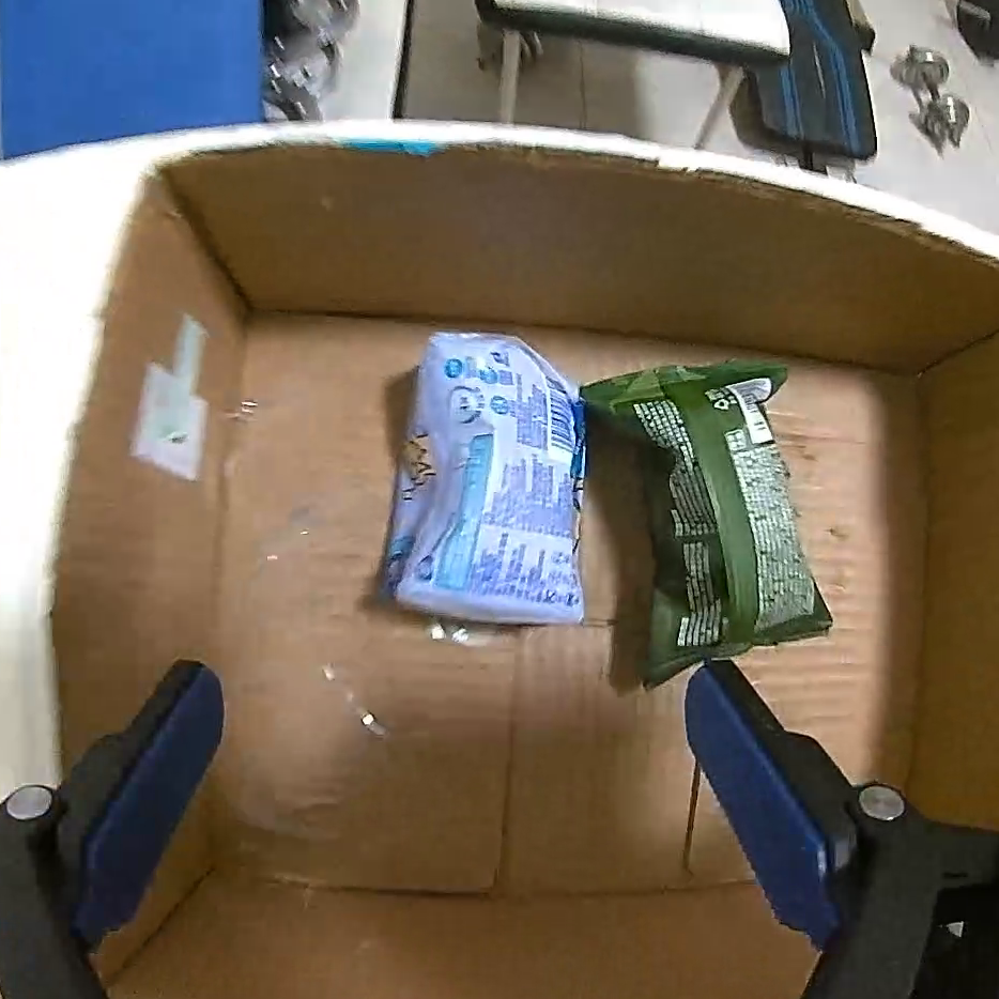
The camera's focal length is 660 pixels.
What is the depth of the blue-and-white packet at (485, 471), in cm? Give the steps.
Actual size ≈ 9.6 cm
Edges: (482, 622), (488, 333)
Size in pixels = √((488 − 482)² + (622 − 333)²) = 289 px
Depth = focal length × actual size ÷ size in pixels = 660 × 9.6 ÷ 289 = 21.9 cm
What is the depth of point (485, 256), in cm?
20.7
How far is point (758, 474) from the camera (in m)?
0.202
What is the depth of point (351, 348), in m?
0.254
